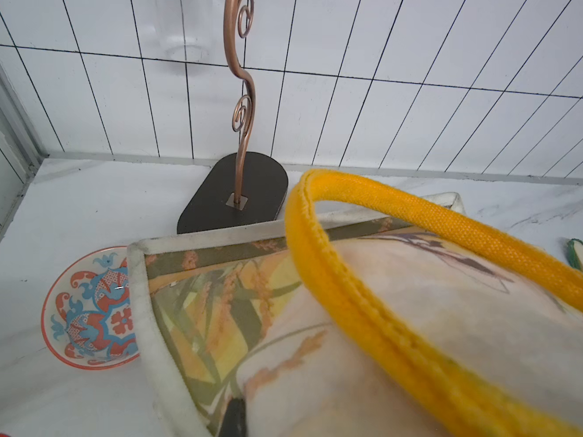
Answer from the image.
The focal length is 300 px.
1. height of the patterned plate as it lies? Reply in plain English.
The patterned plate rises 49 mm from the countertop.
